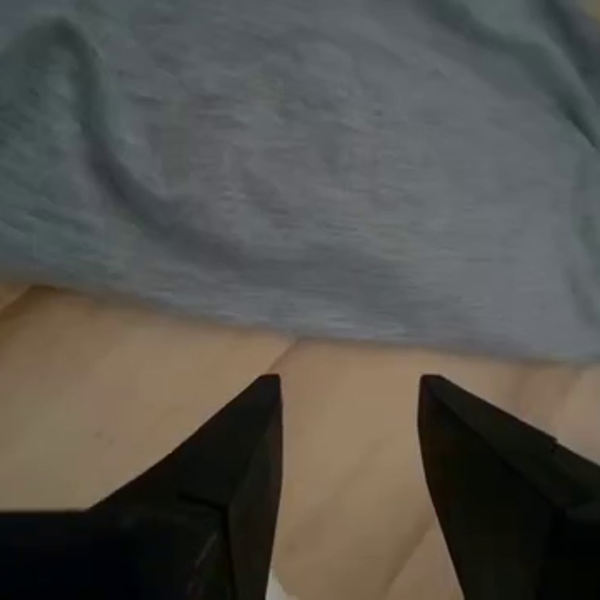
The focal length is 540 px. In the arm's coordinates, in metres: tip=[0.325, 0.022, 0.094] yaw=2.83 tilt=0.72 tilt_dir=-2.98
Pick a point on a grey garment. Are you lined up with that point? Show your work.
Grey garment: at (369, 169)
Spot straight below the gripper: (162, 350)
Offset right in the image ≈ 0.092 m
Offset up in the image ≈ 0.073 m
Image right, in the arm's axes = (cos(yaw), sin(yaw)) = (cos(2.83), sin(2.83)) = (-0.952, 0.307)
Image up, in the arm's axes = (-sin(yaw), cos(yaw)) = (-0.307, -0.952)
Move = offset right * image right + offset up * image up = 0.092 * (-0.952, 0.307) + 0.073 * (-0.307, -0.952) = (-0.110, -0.041) m
Target = tip + move = (0.325, 0.022) + (-0.110, -0.041) = (0.215, -0.019) m
Length of the move = sqrt((-0.110)^2 + (-0.041)^2) = 0.117 m
Lined up (within 0.02 m)? 0.117 >= 0.02, so no
